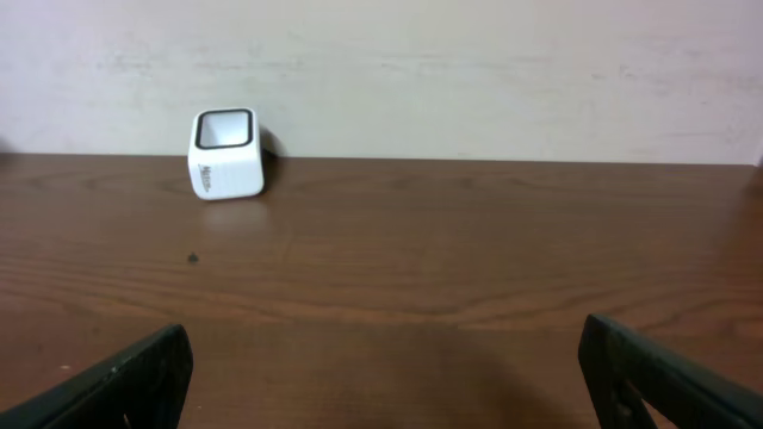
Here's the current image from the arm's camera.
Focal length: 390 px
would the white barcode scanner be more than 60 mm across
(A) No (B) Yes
B
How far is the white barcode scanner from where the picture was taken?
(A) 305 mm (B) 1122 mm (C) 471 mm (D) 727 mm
C
